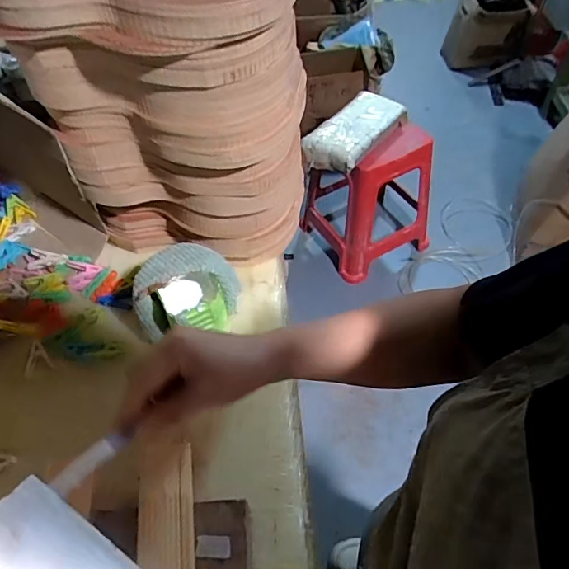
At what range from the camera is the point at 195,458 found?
22.05 inches

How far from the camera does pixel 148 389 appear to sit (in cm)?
35.4

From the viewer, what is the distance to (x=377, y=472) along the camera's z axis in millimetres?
1333

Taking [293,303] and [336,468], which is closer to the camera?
[336,468]

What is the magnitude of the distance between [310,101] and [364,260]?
712mm

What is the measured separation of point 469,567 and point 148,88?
0.507m

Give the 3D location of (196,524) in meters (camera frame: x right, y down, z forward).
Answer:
(-0.087, 0.239, 0.468)

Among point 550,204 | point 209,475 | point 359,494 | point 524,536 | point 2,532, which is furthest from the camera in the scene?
point 550,204

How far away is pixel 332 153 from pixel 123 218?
776 mm

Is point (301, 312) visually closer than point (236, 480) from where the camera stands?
No

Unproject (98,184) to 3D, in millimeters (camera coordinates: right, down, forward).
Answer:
(-250, -135, 631)

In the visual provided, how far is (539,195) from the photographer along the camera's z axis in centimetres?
153.2

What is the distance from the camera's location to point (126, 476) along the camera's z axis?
1.605 feet

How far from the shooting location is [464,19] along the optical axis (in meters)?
2.265

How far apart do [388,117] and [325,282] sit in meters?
0.614

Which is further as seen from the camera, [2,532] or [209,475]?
[209,475]

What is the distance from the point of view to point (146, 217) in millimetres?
718

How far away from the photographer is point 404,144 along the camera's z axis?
1422 mm

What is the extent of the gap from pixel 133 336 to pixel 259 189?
27.7cm

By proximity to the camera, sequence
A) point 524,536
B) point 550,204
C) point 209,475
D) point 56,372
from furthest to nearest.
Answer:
point 550,204, point 56,372, point 209,475, point 524,536

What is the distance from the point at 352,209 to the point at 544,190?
2.053 feet

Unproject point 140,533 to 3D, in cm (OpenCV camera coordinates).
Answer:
(-14.2, 24.7, 46.5)

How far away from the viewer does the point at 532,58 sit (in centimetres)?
225.4
